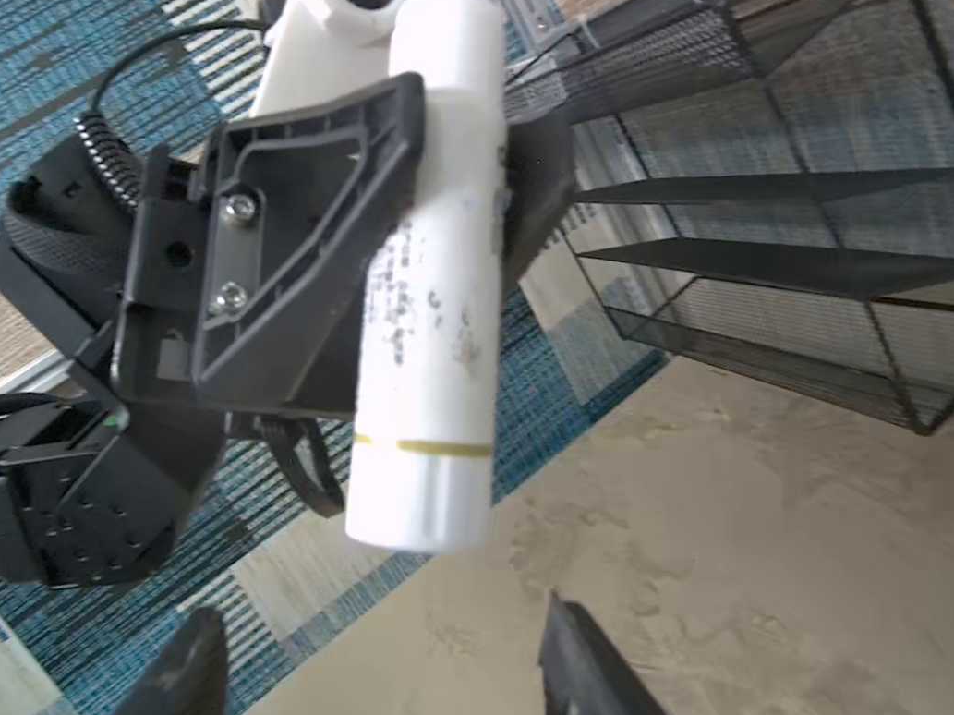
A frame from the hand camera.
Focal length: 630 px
Prompt: The white cylindrical tube at (429, 345): nearer than 10 centimetres to the end effector's fingertips?
Response: Yes

